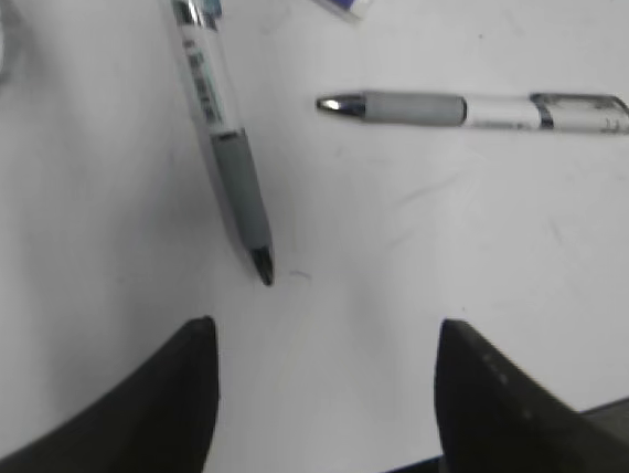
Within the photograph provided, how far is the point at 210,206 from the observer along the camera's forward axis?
0.18 meters

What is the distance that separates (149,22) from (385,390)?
16.6 cm

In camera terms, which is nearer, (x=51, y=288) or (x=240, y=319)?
(x=51, y=288)

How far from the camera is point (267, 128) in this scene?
0.600ft

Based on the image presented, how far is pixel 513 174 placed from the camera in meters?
0.22

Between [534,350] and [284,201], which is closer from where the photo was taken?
[284,201]

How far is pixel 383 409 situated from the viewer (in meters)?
0.23

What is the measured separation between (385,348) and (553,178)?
0.10 m

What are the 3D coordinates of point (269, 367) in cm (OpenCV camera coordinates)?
(-1.7, 5.0, 21.0)

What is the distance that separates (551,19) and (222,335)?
17.1 cm

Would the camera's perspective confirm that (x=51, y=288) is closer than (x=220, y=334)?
Yes

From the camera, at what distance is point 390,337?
0.734 feet

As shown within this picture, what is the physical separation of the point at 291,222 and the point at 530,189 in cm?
10.2

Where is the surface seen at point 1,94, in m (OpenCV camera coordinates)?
(-0.090, -0.041, 0.156)

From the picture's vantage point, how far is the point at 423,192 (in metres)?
0.21

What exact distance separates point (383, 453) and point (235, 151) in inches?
5.85

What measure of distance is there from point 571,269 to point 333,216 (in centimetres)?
11.7

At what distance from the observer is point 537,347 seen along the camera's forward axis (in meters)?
0.25

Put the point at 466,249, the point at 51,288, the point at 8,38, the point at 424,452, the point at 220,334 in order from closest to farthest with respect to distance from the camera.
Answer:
the point at 8,38, the point at 51,288, the point at 220,334, the point at 466,249, the point at 424,452

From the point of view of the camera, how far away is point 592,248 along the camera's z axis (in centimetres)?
24.3

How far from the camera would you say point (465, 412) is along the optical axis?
0.10 metres

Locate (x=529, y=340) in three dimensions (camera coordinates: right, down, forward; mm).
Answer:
(96, 47, 248)

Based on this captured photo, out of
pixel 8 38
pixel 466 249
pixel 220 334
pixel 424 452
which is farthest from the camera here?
pixel 424 452
